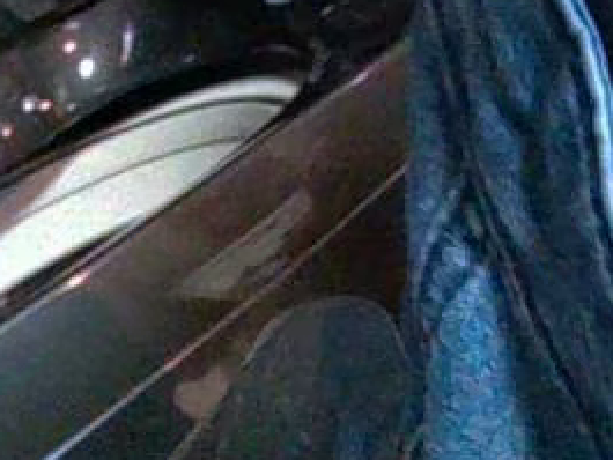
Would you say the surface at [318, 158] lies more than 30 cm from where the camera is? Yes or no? yes
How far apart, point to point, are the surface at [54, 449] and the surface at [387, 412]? 28.9 cm
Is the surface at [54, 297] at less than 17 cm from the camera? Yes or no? no
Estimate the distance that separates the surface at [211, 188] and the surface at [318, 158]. 5.3 cm
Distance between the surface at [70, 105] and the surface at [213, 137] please 10.7 cm
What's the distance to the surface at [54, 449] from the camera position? 35.0 cm
